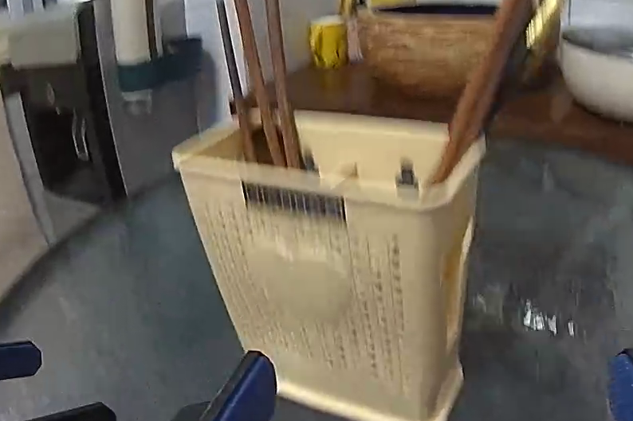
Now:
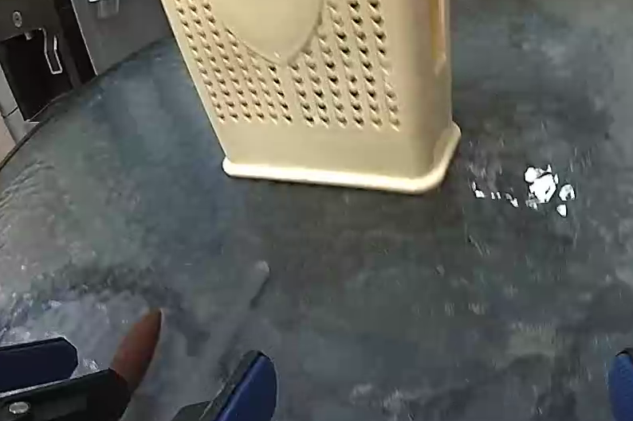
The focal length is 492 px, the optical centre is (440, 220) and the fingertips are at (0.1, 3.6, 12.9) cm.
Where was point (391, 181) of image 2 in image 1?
out of view
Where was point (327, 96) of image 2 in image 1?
[347, 352]
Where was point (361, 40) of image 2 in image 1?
[383, 326]
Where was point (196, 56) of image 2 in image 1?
[229, 288]
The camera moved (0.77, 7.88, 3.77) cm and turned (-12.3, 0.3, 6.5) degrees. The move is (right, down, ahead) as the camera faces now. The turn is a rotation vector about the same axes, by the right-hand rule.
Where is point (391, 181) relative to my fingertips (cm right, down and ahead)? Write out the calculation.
Match in image 1: out of view, so can't triangulate
Estimated depth ≈ 24.5 cm
Right of the camera = (x − centre x) × depth / focal length = (391 − 440) × 24.5 / 492 = -2.4 cm
Down from the camera = (y − centre y) × depth / focal length = (181 − 220) × 24.5 / 492 = -1.9 cm
Offset = (right, down, depth) − fingertips = (-2.4, -1.9, 24.5) − (0.1, 3.6, 12.9) = (-2.5, -5.5, 11.6) cm
Between the fingers? no
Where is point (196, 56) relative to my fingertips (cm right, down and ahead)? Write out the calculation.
Match in image 1: (229, 288)
Lens distortion: too large to triangulate
Estimated depth ≈ 21.8 cm
Right of the camera ≈ -12.4 cm
Down from the camera ≈ -8.4 cm
Offset = (right, down, depth) − fingertips = (-12.4, -8.4, 21.8) − (0.1, 3.6, 12.9) = (-12.5, -12.0, 8.9) cm
Between the fingers? no
